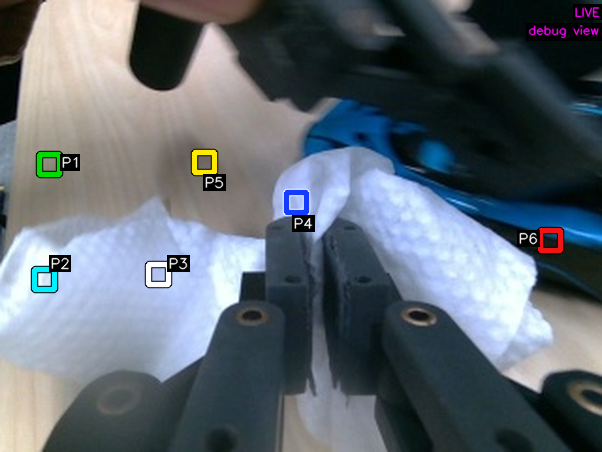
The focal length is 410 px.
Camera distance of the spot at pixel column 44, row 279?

8.7 centimeters or so.

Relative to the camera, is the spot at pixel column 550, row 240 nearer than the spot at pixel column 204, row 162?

Yes.

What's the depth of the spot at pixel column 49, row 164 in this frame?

I'd say 20.0 centimeters.

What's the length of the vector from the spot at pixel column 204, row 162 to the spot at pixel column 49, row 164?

Looks like 8.9 centimeters.

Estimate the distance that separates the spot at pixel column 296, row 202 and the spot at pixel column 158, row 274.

Roughly 3.7 centimeters.

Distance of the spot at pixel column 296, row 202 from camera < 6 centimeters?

No.

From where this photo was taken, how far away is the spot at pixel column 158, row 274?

The spot at pixel column 158, row 274 sits about 9.5 centimeters away.

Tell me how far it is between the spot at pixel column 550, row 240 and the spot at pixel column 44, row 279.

11.8 centimeters

